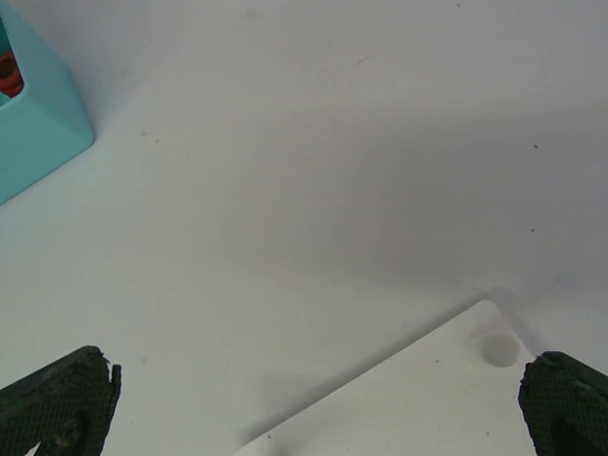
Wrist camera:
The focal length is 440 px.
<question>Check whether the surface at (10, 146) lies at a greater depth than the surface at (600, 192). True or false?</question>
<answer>true</answer>
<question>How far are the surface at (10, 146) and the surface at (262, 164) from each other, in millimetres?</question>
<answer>163 mm</answer>
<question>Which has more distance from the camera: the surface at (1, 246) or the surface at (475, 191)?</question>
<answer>the surface at (1, 246)</answer>
